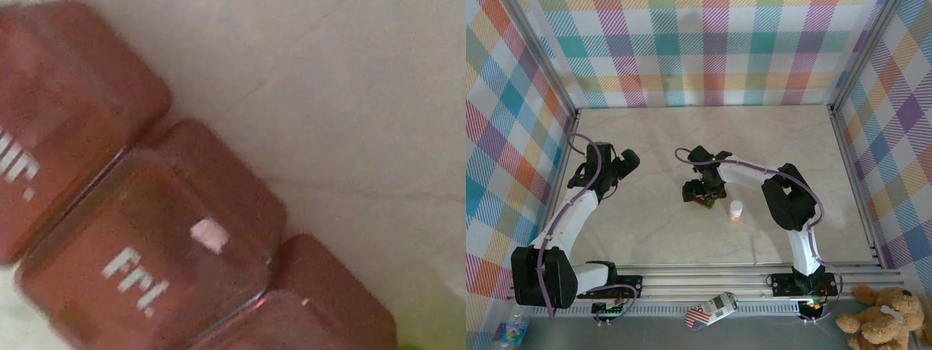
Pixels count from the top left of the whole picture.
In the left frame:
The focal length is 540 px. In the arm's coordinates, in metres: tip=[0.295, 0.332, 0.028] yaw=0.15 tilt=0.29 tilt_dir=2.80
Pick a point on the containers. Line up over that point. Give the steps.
Containers: pixel (151, 281)
Where the gripper would land: (228, 347)
Error right in the picture ≈ -0.011 m
Error up in the picture ≈ 0.016 m
Picture right, in the arm's axes = (cos(yaw), sin(yaw)) = (cos(0.15), sin(0.15)) = (0.989, 0.149)
Picture up, in the arm's axes = (-sin(yaw), cos(yaw)) = (-0.149, 0.989)
Move = error right * picture right + error up * picture up = -0.011 * (0.989, 0.149) + 0.016 * (-0.149, 0.989) = (-0.013, 0.014) m
Target = tip + move = (0.295, 0.332) + (-0.013, 0.014) = (0.282, 0.346) m
Length of the move = sqrt((-0.013)^2 + 0.014^2) = 0.019 m
Lined up before the move (within 0.02 m)? 0.019 < 0.02, so yes
